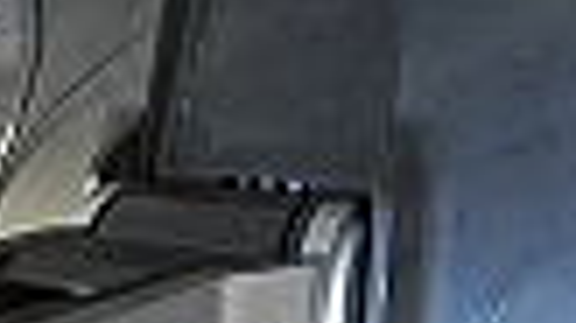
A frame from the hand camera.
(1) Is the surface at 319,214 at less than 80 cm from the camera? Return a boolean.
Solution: true
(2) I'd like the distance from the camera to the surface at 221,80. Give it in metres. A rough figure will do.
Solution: It's 0.49 m away.
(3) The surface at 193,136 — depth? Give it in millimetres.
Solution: Its depth is about 482 mm.
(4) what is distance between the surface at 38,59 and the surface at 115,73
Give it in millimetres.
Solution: Looks like 79 mm.
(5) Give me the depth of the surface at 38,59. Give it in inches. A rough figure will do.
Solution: 20 in or so.
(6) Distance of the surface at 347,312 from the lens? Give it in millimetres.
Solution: The camera is 343 mm from the surface at 347,312.
